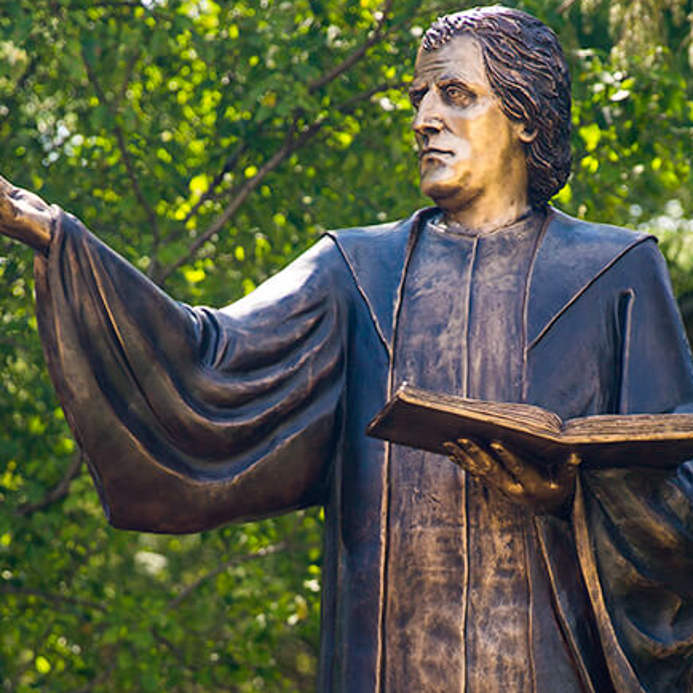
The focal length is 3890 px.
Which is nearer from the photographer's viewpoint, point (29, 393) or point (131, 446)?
point (131, 446)

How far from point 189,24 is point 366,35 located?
3.91 feet

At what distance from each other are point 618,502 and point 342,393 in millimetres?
758

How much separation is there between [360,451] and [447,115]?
0.70 meters

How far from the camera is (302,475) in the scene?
722 cm

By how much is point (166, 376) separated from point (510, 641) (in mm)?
760

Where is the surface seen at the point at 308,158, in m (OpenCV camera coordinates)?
(-0.17, -0.85, 17.72)

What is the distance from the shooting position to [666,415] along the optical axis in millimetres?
6314

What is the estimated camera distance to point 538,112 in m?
7.55

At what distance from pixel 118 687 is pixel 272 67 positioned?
294 centimetres

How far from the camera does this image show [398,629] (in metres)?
6.91

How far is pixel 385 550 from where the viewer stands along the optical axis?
23.0ft

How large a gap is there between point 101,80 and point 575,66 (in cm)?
216

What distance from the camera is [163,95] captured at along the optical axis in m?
18.5

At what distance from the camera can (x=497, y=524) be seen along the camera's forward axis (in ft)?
22.8

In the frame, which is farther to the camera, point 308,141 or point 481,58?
point 308,141

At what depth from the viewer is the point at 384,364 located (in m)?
7.31

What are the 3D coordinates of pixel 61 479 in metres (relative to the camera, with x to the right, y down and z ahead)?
(-1.24, 0.58, 17.00)

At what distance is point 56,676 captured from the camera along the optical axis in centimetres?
1741

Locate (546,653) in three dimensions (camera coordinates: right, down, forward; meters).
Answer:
(0.35, 0.54, 6.81)
